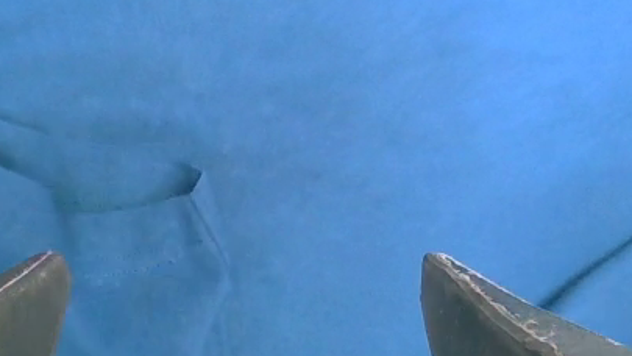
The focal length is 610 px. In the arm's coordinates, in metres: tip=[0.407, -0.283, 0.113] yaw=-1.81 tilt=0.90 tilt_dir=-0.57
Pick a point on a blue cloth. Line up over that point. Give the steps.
Blue cloth: at (188, 50)
Spot straight below the gripper: (150, 222)
Offset right in the picture ~ 0.015 m
Offset up in the picture ~ 0.070 m
Picture right, in the arm's axes = (cos(yaw), sin(yaw)) = (cos(-1.81), sin(-1.81)) = (-0.237, -0.972)
Picture up, in the arm's axes = (-sin(yaw), cos(yaw)) = (0.972, -0.237)
Move = offset right * picture right + offset up * picture up = 0.015 * (-0.237, -0.972) + 0.070 * (0.972, -0.237) = (0.064, -0.031) m
Target = tip + move = (0.407, -0.283) + (0.064, -0.031) = (0.471, -0.314) m
Length of the move = sqrt(0.064**2 + (-0.031)**2) = 0.071 m
Lined up before the move (within 0.02 m)? 0.071 >= 0.02, so no
